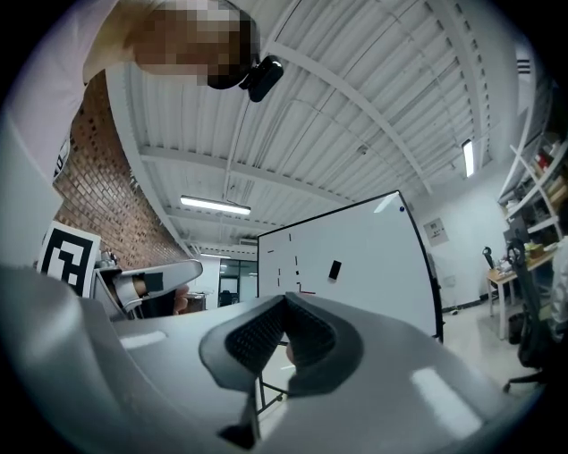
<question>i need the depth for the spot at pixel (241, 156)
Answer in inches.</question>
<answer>about 70.8 in</answer>
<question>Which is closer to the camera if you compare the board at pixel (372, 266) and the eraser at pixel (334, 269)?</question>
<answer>the board</answer>
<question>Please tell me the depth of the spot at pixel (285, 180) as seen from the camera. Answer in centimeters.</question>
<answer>about 216.9 cm</answer>
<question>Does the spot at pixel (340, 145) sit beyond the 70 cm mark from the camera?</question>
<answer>yes</answer>
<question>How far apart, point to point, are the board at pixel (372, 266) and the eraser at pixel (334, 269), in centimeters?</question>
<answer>about 23.0 cm</answer>
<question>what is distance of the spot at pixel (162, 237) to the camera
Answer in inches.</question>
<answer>about 108.5 in</answer>
